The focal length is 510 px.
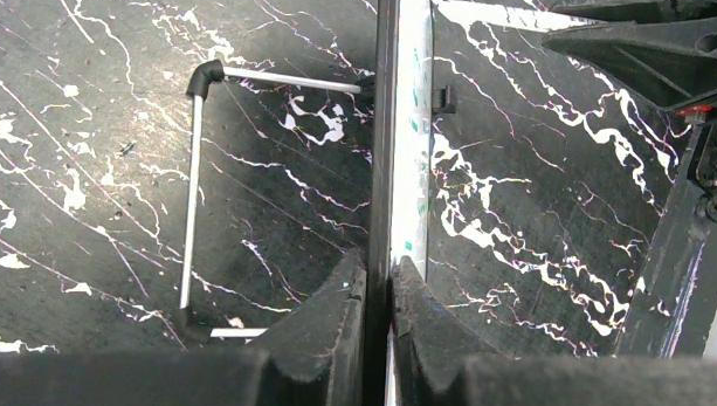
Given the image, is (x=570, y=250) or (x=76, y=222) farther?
(x=570, y=250)

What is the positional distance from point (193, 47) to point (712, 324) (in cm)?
54.4

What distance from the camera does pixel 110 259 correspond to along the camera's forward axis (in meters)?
0.274

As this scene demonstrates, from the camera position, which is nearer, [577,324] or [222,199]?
[222,199]

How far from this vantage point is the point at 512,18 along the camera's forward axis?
0.866ft

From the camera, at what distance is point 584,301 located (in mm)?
418

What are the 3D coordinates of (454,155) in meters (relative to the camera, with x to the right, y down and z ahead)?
(0.071, -0.035, 0.367)

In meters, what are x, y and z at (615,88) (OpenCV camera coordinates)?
(0.234, -0.104, 0.445)

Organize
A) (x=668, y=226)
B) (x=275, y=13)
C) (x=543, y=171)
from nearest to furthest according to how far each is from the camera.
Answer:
1. (x=275, y=13)
2. (x=543, y=171)
3. (x=668, y=226)

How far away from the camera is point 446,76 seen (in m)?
0.366

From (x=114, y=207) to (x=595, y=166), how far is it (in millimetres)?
372

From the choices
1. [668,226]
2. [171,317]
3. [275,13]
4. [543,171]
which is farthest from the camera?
[668,226]

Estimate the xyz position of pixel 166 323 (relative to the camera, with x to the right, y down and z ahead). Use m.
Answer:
(-0.105, 0.066, 0.284)

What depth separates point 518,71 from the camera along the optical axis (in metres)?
0.396

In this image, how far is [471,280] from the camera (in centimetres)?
37.0

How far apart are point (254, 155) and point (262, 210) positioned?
1.31 inches

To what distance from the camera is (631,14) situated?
0.245 meters

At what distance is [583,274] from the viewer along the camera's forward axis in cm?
41.8

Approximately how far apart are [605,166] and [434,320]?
404 millimetres

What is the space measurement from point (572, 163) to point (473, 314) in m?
0.158

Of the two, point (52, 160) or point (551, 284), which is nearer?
point (52, 160)

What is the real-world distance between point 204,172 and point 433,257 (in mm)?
164

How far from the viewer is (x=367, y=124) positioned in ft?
1.112
